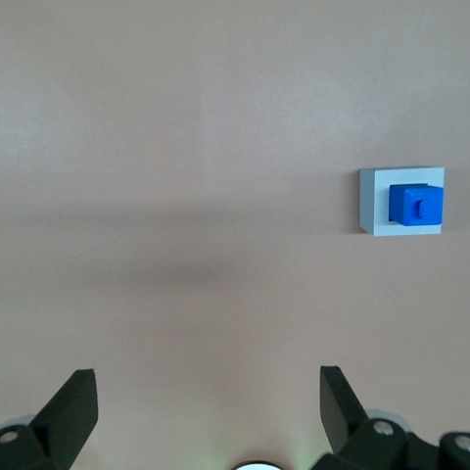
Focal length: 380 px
Prompt: Width across the blue block at (x=414, y=203), please.
A. 0.042 m B. 0.064 m C. 0.028 m D. 0.018 m
Response: B

Prompt: Need depth of the blue block at (x=414, y=203) from the camera.
A. 0.462 m B. 0.221 m
Response: A

